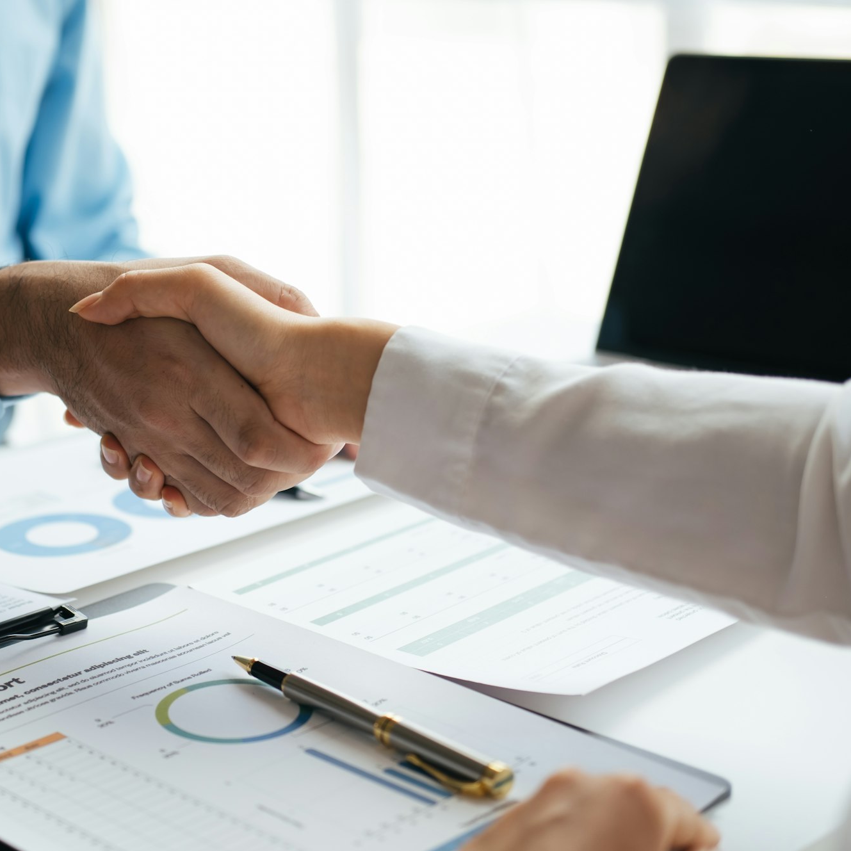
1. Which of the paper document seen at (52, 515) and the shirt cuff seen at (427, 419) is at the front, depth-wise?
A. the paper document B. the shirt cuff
B
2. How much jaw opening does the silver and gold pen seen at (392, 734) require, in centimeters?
1.1 cm
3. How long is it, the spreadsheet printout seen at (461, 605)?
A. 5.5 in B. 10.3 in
B
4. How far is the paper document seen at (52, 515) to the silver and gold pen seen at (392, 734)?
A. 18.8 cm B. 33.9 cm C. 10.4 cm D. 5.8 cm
B
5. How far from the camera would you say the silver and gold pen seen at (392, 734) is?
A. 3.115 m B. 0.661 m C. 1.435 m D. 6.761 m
B
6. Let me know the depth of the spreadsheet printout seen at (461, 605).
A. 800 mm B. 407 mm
A
